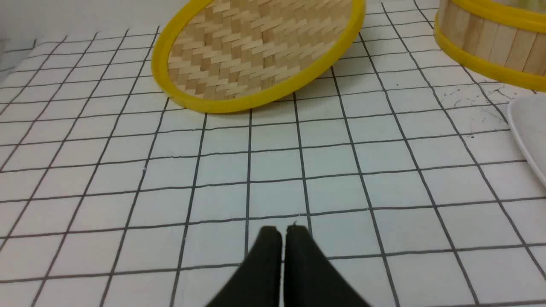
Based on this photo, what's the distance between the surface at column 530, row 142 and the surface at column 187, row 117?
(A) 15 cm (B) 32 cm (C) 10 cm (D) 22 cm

(B)

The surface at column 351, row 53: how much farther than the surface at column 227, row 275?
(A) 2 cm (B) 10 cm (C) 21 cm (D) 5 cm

(C)

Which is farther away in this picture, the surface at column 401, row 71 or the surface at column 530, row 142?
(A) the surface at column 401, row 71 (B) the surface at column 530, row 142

(A)

